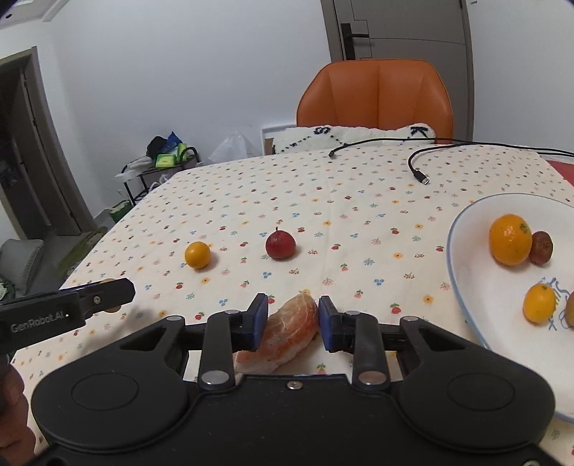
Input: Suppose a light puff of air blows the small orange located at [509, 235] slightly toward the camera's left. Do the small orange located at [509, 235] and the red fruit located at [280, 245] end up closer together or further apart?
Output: Closer together
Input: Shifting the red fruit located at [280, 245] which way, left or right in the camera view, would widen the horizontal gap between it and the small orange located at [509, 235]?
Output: Left
